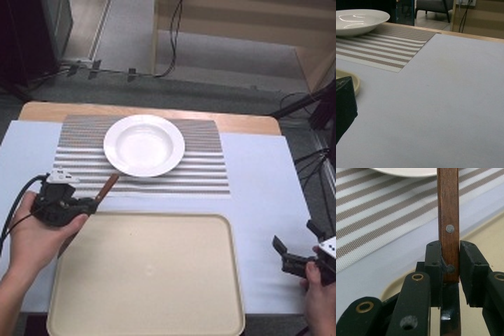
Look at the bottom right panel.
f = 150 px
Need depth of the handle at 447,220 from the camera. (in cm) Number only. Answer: 9.7
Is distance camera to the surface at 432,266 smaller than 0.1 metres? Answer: yes
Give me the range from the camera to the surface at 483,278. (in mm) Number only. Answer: 74
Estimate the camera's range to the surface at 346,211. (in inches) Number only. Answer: 8.2
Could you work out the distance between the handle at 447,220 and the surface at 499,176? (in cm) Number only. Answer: 24.0
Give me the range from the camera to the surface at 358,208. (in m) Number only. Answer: 0.210
